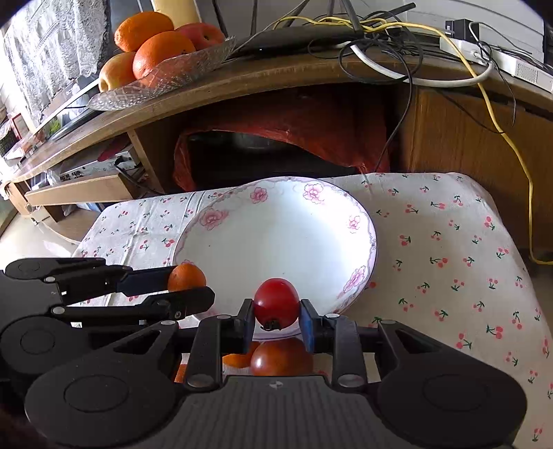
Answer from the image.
Give the pixel coordinates of a dark red tomato. (282, 357)
